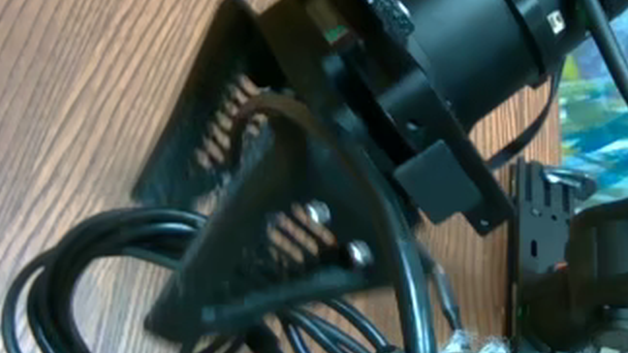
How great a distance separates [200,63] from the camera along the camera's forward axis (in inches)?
8.45

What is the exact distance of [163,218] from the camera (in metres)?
0.245

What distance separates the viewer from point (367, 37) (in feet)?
0.517

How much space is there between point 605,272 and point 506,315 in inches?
6.00

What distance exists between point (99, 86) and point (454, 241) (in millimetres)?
304

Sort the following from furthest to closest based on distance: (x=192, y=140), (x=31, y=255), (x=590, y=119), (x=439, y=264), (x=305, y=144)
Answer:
1. (x=590, y=119)
2. (x=439, y=264)
3. (x=31, y=255)
4. (x=192, y=140)
5. (x=305, y=144)

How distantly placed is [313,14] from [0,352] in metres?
0.337

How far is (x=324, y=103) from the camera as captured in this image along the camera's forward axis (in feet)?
0.504

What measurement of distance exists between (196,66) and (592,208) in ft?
0.949

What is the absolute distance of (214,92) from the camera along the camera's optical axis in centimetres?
21.6

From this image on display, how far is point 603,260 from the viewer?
0.371 metres

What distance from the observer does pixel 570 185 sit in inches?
22.00

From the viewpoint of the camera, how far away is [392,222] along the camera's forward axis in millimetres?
110

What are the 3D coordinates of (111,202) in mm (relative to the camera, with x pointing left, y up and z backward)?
(138, -18, -472)

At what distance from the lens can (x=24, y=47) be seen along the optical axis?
510 mm

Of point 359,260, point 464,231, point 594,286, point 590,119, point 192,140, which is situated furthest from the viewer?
point 590,119

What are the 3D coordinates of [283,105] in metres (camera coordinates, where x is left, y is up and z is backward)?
(0.007, 0.017, -0.156)

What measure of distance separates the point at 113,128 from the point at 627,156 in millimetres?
1063

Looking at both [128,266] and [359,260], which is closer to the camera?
[359,260]

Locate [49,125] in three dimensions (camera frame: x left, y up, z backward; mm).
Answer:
(184, 37, -487)

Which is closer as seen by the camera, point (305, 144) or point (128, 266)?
point (305, 144)

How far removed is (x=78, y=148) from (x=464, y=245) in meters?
0.305
